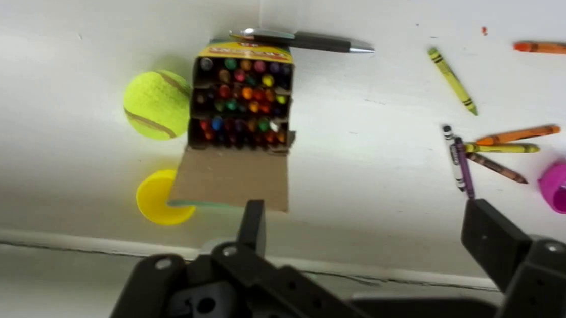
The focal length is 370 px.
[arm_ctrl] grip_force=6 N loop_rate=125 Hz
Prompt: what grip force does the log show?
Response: 6 N

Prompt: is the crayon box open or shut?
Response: open

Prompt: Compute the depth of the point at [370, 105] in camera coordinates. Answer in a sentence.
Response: In this image, the depth of the point at [370, 105] is roughly 37.7 centimeters.

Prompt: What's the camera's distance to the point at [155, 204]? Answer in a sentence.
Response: The point at [155, 204] has a depth from the camera of 39.1 centimeters.

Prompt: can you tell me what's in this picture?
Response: a gripper is over a white surface with an open box of crayons, a pen, a tennis ball, a yellow cup, some loose crayons and a pink object at the right edge.

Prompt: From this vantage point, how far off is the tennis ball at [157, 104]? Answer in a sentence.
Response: From where the picture was taken, the tennis ball at [157, 104] is about 31.4 centimeters away.

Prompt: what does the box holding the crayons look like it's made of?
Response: cardboard

